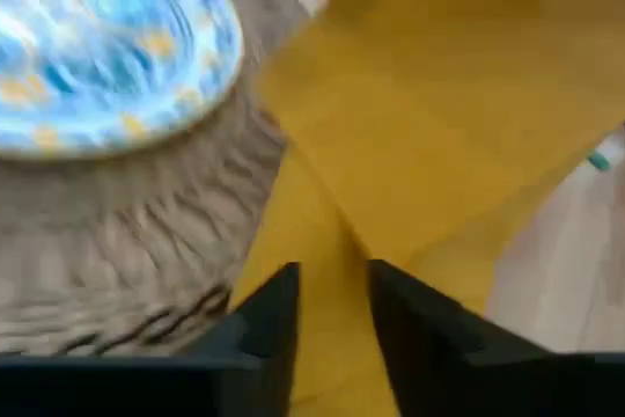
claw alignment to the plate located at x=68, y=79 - 12.4 cm left and 5.5 cm up
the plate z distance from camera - 18.2 cm
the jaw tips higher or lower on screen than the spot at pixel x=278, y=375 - higher
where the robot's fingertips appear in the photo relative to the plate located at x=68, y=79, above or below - below
